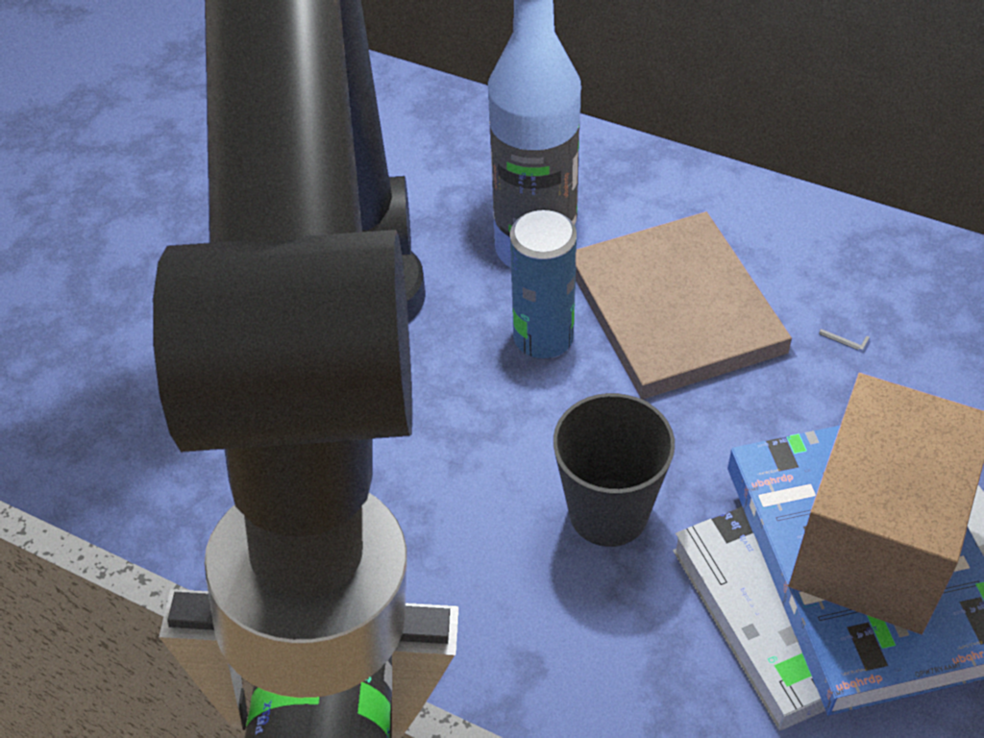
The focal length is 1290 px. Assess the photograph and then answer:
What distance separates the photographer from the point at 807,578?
888mm

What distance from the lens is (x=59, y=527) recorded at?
1022 millimetres

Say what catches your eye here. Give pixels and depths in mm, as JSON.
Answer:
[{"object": "box", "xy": [677, 305], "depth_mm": 1117}]

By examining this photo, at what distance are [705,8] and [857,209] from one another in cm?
43.5

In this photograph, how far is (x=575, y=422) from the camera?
0.968 m

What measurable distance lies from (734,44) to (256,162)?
1.237 meters

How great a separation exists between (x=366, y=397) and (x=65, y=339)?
834 millimetres

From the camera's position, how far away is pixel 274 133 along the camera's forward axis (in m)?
0.424

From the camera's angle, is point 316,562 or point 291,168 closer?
point 291,168

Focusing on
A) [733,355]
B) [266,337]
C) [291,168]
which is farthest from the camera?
[733,355]

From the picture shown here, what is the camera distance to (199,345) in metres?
0.377

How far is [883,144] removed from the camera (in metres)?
1.557

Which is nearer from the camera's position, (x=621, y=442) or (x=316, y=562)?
(x=316, y=562)

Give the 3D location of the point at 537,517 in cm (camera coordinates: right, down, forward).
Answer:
(3.6, 11.7, 101.3)

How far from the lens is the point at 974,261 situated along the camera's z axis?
3.824 feet

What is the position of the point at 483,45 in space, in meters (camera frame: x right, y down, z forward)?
(-0.011, -0.438, 1.743)

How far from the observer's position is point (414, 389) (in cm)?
109.6

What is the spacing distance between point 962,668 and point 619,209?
539 mm
